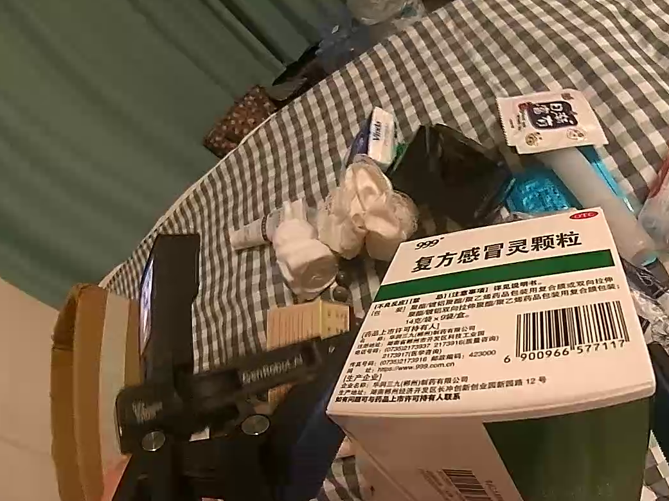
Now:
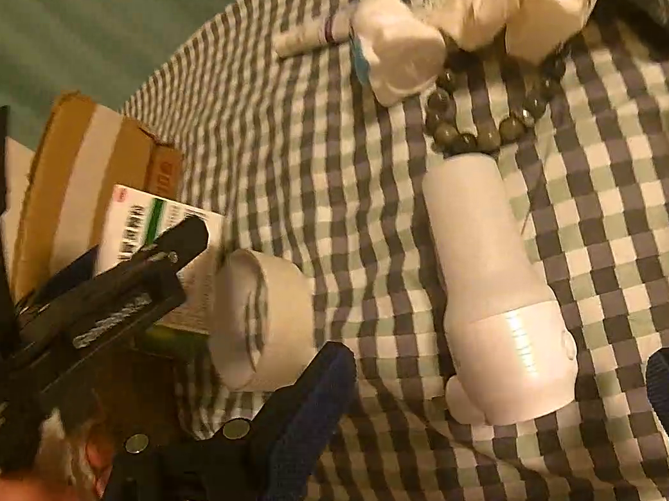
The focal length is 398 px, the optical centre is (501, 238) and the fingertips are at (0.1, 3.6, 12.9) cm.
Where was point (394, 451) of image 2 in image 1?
out of view
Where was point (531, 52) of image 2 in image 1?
[384, 257]
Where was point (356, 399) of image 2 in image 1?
[322, 493]
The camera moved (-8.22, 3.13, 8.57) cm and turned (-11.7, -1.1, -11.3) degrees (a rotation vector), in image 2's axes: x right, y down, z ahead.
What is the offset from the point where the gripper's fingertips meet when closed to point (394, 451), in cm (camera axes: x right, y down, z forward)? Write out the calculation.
Match in image 1: out of view, so can't triangulate
Depth by eye ≈ 15.5 cm
Right of the camera ≈ -4.8 cm
Down from the camera ≈ 9.6 cm
Offset = (right, down, depth) - fingertips = (-4.8, 9.6, 15.5) - (0.1, 3.6, 12.9) = (-4.9, 6.0, 2.6) cm
Between the fingers? no
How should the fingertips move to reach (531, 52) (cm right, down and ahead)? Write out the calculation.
Match in image 1: (384, 257)
Lens distortion: noticeable, but triangulation still works here
Corrected for the turn = (384, 257) rotated by (11.7, 1.1, 11.3) degrees = (397, 153)
Parallax in x = 397 - 531 = -134 px
Pixels from centre = 397 - 501 = -104 px
Depth = (focal length · move right - pixels from centre · move ahead) / parallax = (398 · (-8.22) - (-104) · 8.57) / (-134) = (-3271.56 - (-891.28)) / (-134) = -2380.28 / (-134) = 17.8 cm
Right of the camera ≈ 1.5 cm
Down from the camera ≈ -9.1 cm
Offset = (right, down, depth) - fingertips = (1.5, -9.1, 17.8) - (0.1, 3.6, 12.9) = (1.4, -12.7, 4.9) cm
Between the fingers? no
